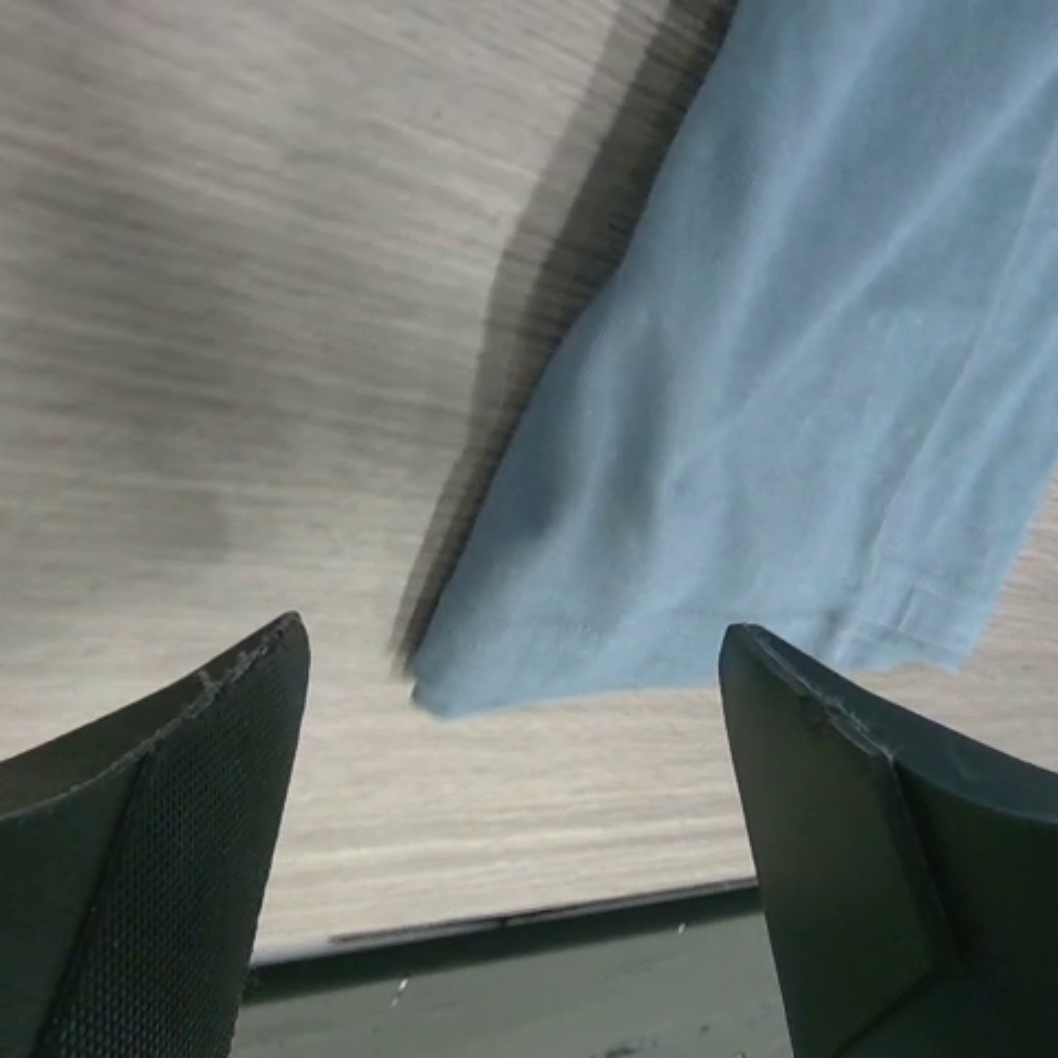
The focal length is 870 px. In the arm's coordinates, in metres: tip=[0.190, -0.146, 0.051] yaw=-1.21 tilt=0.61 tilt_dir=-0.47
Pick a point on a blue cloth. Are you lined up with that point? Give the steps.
Blue cloth: at (922, 210)
Spot straight below the gripper: (430, 539)
Offset right in the image ≈ 0.124 m
Offset up in the image ≈ 0.060 m
Image right, in the arm's axes = (cos(yaw), sin(yaw)) = (cos(-1.21), sin(-1.21)) = (0.353, -0.936)
Image up, in the arm's axes = (-sin(yaw), cos(yaw)) = (0.936, 0.353)
Move = offset right × image right + offset up × image up = 0.124 × (0.353, -0.936) + 0.060 × (0.936, 0.353) = (0.100, -0.095) m
New position = tip + move = (0.190, -0.146) + (0.100, -0.095) = (0.290, -0.241) m
Distance to move = √(0.100² + (-0.095)²) = 0.138 m
Lined up (within 0.02 m)? 0.138 ≥ 0.02, so no
